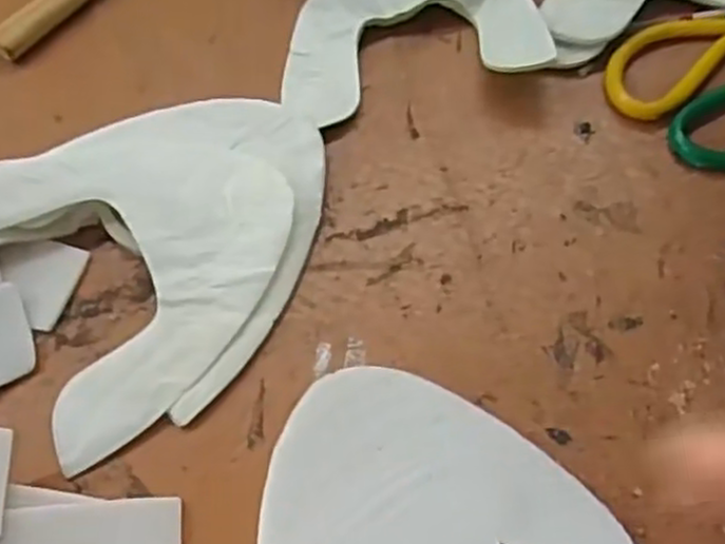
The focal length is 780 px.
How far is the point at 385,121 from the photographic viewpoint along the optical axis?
483mm

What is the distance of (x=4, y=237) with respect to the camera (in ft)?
1.44

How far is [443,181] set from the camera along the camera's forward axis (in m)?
0.46

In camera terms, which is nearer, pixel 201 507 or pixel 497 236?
pixel 201 507

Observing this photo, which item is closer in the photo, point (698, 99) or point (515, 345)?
point (515, 345)

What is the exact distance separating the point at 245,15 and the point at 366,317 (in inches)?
9.98

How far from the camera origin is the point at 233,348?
40.8 cm

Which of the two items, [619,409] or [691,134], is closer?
[619,409]

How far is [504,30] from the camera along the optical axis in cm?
48.8

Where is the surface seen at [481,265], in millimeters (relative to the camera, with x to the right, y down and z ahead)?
(65, -4, 431)

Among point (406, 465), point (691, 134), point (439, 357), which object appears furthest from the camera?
point (691, 134)

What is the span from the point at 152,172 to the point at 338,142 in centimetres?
11.2

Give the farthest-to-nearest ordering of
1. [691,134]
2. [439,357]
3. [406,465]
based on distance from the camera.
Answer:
[691,134] → [439,357] → [406,465]

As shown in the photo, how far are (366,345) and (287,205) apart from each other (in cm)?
9.3

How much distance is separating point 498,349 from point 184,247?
18.1cm

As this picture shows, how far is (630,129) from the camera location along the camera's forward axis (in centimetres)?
46.6

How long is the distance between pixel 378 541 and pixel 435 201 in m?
0.20

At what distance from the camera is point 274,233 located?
1.431 ft

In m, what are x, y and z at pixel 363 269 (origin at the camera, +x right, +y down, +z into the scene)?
(0.000, -0.001, 0.436)

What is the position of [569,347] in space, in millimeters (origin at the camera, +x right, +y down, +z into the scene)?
(106, 39, 402)

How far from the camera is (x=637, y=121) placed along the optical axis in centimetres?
46.7

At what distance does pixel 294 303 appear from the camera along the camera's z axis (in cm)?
42.5

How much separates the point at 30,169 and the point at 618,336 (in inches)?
13.35
